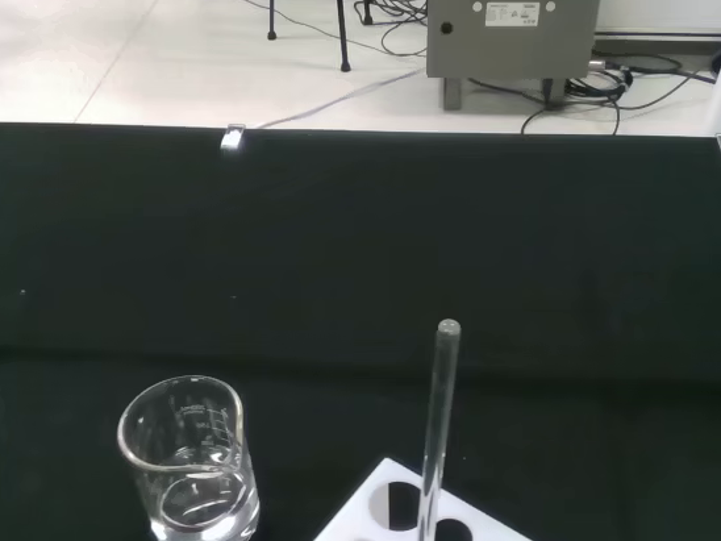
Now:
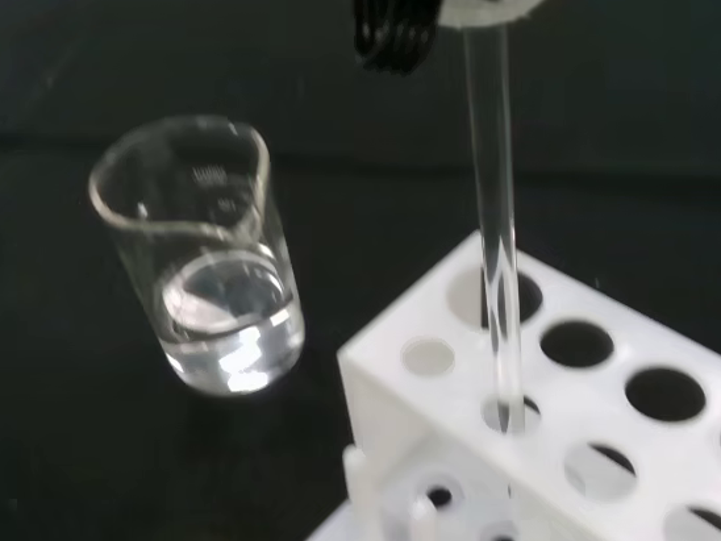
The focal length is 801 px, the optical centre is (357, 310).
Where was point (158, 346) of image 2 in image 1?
[147, 525]
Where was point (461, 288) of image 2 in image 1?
[377, 500]
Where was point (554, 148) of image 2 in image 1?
[428, 348]
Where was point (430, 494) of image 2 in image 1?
out of view
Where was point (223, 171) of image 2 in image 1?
[201, 404]
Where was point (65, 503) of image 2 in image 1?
out of view
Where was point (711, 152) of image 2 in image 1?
[535, 351]
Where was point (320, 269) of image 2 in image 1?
[264, 456]
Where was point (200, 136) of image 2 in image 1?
[187, 384]
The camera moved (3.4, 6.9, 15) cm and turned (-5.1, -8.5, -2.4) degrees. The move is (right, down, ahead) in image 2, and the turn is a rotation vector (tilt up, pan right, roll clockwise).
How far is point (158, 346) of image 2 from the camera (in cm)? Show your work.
Match in image 1: (147, 525)
Lens distortion: small
With the camera's turn undone = (147, 525) rotated by (5.1, 8.5, 2.4) degrees = (266, 439)
Disparity in x = 266 - 158 = 108 px
Pixels from centre = 266 - 357 = -91 px
Depth = (focal length × move right - pixels from centre × move ahead) / disparity = (801 × 3.4 - (-91) × 15) / 108 = (2723.4 - (-1365)) / 108 = 4088.4 / 108 = 37.9 cm
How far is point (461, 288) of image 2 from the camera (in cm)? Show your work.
Match in image 1: (377, 500)
Lens distortion: small
With the camera's turn undone = (377, 500) rotated by (5.1, 8.5, 2.4) degrees = (489, 431)
Disparity in y = 431 - 288 = 143 px
Pixels from centre = 431 - 310 = 121 px
Depth = (focal length × move down - pixels from centre × move ahead) / disparity = (801 × 6.9 - 121 × 15) / 143 = (5526.9 - 1815) / 143 = 3711.9 / 143 = 26.0 cm
